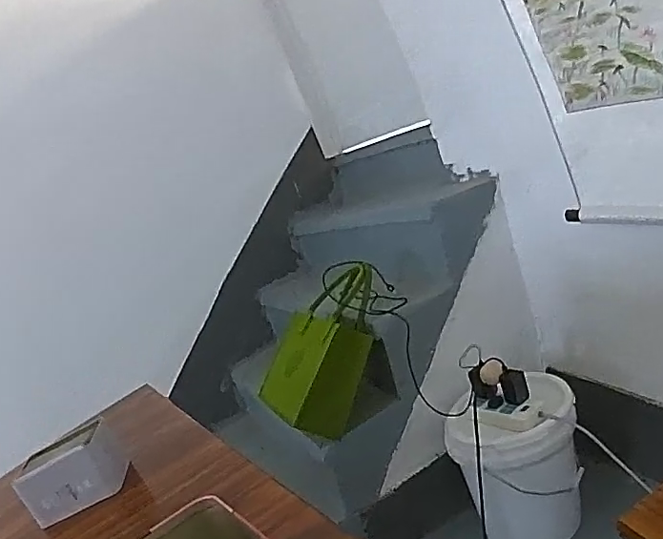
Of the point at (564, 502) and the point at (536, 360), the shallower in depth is the point at (564, 502).
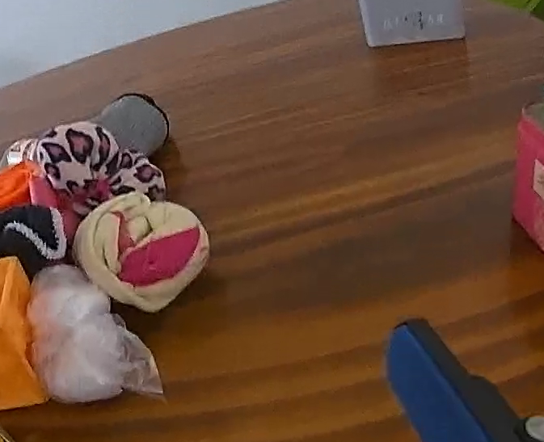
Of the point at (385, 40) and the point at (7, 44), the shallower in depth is the point at (385, 40).
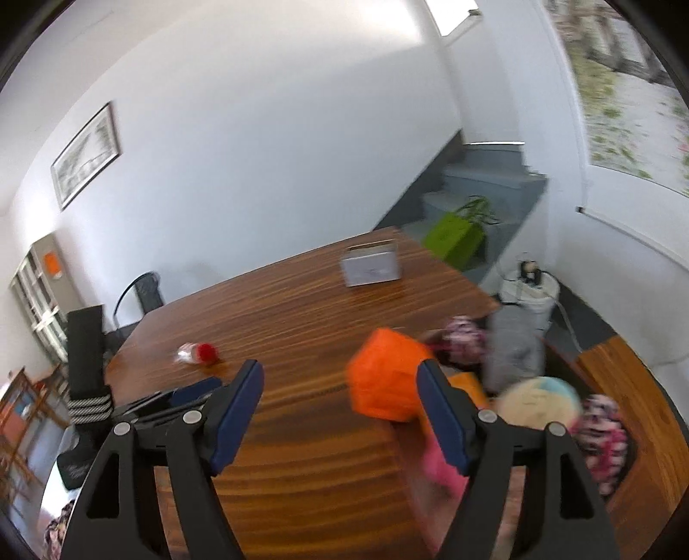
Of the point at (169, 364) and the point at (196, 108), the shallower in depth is the point at (169, 364).
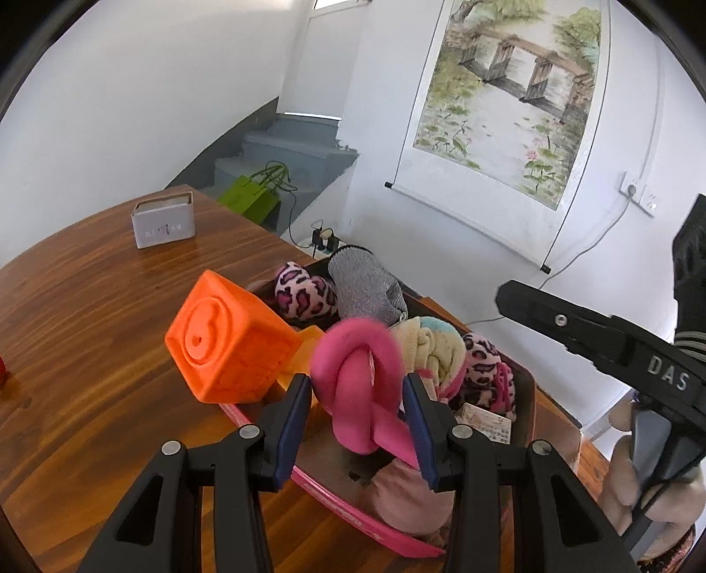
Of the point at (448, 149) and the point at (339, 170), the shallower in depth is the point at (448, 149).
